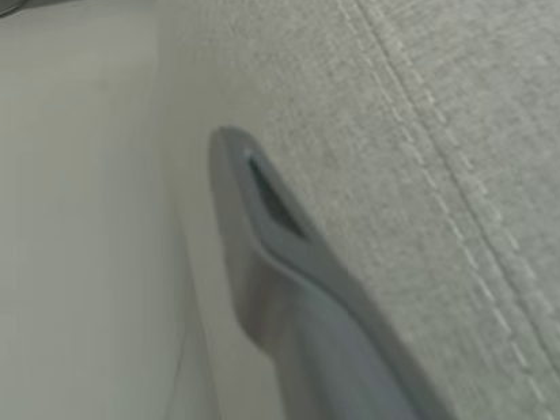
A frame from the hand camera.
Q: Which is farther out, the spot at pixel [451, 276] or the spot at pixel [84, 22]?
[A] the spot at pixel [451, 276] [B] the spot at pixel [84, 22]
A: B
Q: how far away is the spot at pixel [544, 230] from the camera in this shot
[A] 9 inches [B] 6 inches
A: B
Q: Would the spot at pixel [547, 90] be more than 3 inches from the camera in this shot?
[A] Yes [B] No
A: A
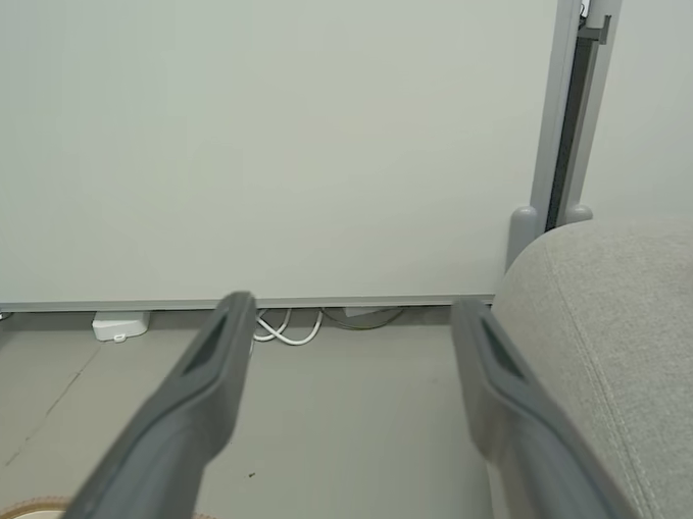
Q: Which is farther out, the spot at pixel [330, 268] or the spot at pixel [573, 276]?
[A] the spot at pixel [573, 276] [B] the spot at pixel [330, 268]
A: B
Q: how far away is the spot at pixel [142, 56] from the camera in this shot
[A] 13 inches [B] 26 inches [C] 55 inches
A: B
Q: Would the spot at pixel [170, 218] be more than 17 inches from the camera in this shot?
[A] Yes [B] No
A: A
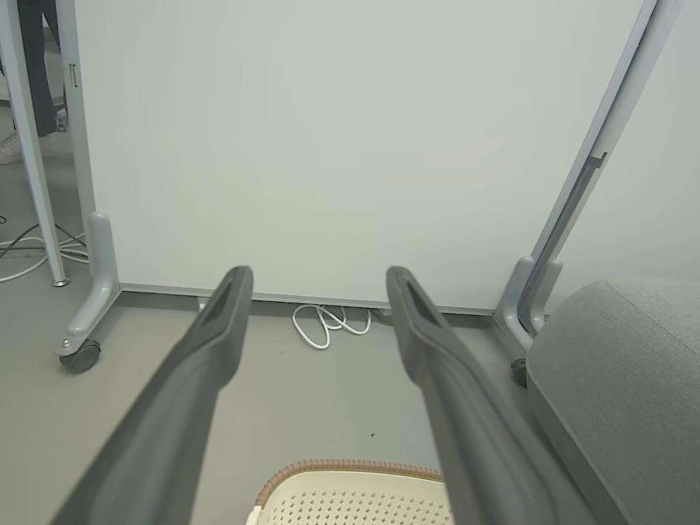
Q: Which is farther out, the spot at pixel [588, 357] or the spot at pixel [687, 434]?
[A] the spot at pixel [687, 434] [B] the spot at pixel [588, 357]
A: B
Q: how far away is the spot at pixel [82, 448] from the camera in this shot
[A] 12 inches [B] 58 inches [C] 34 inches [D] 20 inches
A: D
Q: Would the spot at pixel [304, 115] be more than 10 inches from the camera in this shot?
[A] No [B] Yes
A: B
